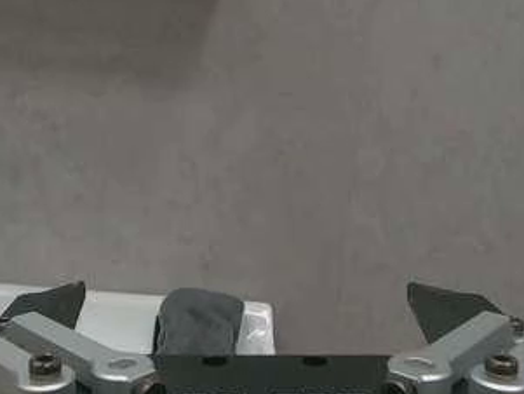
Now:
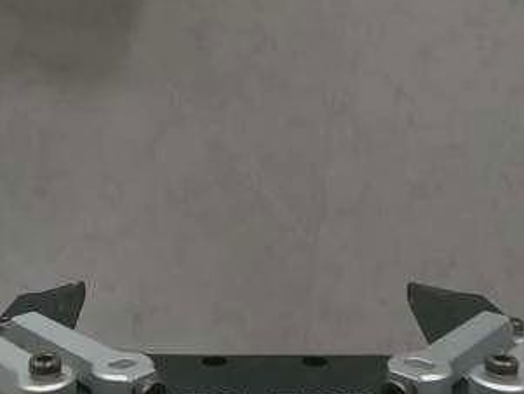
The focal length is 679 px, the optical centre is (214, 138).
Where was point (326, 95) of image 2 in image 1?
[355, 92]
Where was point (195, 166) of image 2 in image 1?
[251, 148]
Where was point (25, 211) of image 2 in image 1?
[121, 183]
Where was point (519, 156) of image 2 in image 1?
[517, 141]
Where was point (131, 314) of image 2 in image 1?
[201, 263]
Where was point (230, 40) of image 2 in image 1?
[278, 51]
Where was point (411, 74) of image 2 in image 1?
[425, 75]
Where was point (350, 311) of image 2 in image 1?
[376, 265]
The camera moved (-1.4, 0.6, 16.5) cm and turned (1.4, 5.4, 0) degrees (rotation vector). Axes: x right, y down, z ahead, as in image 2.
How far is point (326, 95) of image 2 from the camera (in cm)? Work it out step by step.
Match in image 1: (355, 92)
Lens distortion: small
With the camera's turn undone = (355, 92) rotated by (-1.4, -5.4, 0) degrees = (289, 109)
Parallax in x = 289 - 326 = -37 px
Pixels from centre = 289 - 214 = 75 px
Depth = (focal length × move right - pixels from centre × move ahead) / parallax = (679 × (-1.4) - 75 × 16.5) / (-37) = (-950.6 - 1237.5) / (-37) = -2188.1 / (-37) = 59.1 cm
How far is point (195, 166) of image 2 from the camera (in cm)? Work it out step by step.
Match in image 1: (251, 148)
Lens distortion: small
With the camera's turn undone = (251, 148) rotated by (-1.4, -5.4, 0) degrees = (187, 165)
Parallax in x = 187 - 195 = -8 px, too small to triangulate
Depth by eye ≈ 57.8 cm
